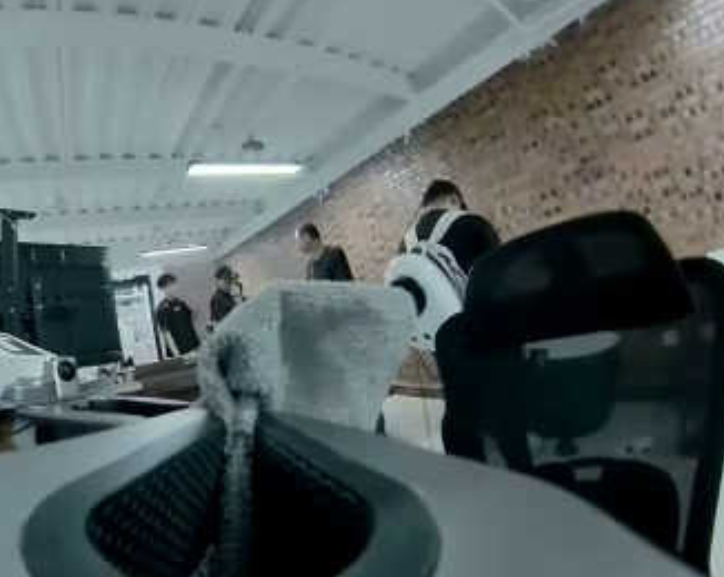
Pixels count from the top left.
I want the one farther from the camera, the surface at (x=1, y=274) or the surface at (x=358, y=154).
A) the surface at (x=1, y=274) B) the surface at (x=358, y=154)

B) the surface at (x=358, y=154)

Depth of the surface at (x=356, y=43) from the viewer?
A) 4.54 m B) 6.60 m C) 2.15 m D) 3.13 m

C) 2.15 m

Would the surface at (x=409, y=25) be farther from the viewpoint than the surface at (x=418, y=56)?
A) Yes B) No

B) No

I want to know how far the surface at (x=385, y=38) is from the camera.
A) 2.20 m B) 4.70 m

A) 2.20 m

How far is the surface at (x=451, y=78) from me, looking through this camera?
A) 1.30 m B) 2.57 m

B) 2.57 m

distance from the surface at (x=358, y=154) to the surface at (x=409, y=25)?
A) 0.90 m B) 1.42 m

B) 1.42 m

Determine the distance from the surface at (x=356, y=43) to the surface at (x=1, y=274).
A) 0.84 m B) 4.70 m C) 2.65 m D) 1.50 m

C) 2.65 m

